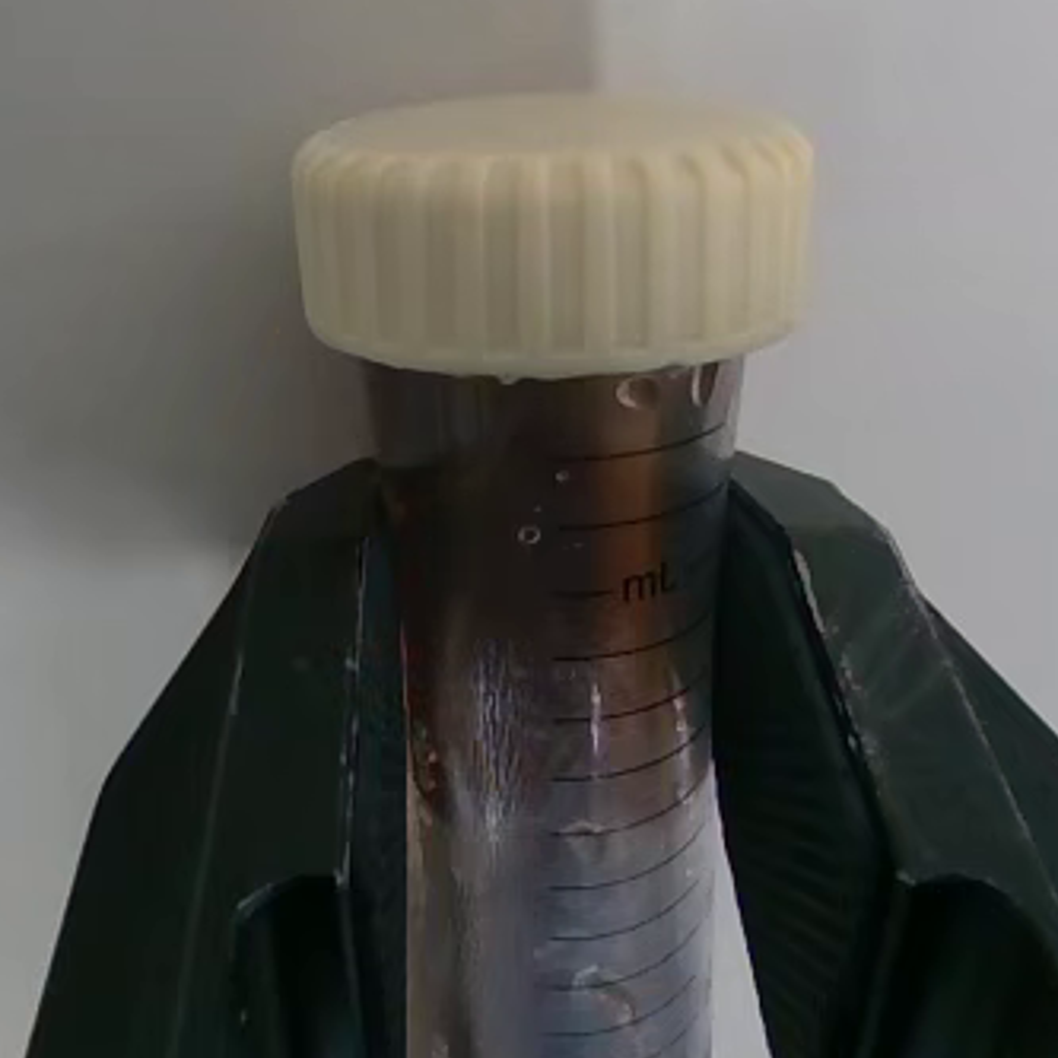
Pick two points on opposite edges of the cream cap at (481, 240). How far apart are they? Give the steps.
Real span ~ 3.1 cm
Endpoints: (298, 248), (809, 226)
Span in pixels = sqrt((809 - 298)**2 + (248 - 226)**2) = 511 px
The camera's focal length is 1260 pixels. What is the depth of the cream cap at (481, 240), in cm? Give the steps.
Depth = focal length * real span / span in pixels = 1260 * 3.1 / 511 = 7.6 cm
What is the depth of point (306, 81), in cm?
9.0
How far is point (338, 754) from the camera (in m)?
0.07
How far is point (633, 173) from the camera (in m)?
0.07
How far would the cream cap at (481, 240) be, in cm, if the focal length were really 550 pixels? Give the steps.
Depth = focal length * real span / span in pixels = 550 * 3.1 / 511 = 3.3 cm
